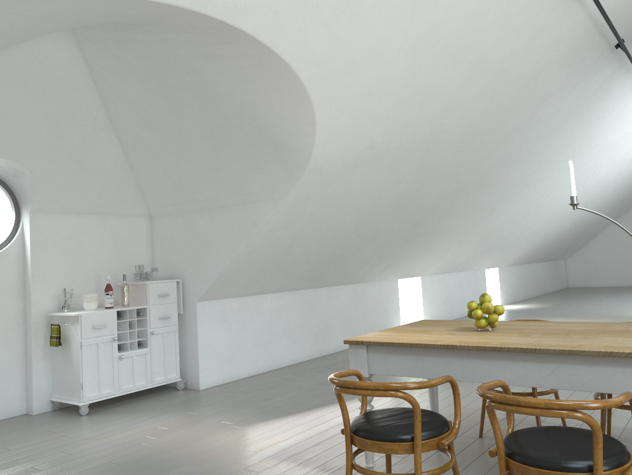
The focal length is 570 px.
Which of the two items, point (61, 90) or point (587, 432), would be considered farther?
point (61, 90)

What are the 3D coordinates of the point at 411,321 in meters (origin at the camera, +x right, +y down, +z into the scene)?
(3.94, 3.47, 23.56)

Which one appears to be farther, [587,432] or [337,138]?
[337,138]

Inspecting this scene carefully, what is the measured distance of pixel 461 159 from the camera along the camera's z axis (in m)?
6.82

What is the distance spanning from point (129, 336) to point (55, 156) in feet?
6.20

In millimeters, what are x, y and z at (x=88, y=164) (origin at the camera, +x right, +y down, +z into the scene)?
(-2154, -693, 5341)

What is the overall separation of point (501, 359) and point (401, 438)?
64 cm

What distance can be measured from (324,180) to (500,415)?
2.53 m

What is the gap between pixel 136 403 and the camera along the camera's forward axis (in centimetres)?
547

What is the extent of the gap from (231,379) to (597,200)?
10.9 meters

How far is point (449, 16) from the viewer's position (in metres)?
4.36

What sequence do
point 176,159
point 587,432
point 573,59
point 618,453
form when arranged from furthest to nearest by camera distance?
point 573,59 → point 176,159 → point 587,432 → point 618,453

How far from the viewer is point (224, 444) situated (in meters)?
4.06

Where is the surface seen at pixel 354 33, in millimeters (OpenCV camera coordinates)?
(272, -1425, 3912)

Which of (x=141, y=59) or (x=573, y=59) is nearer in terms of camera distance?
(x=141, y=59)

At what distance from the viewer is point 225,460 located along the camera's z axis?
3.71 m

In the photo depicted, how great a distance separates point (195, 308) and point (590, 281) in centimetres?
1581

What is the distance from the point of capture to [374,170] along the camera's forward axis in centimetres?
578

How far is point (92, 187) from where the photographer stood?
18.3ft

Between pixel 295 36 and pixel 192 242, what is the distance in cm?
298

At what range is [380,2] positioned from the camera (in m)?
3.80

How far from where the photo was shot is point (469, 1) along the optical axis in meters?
4.34

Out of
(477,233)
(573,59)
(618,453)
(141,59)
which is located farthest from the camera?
(477,233)
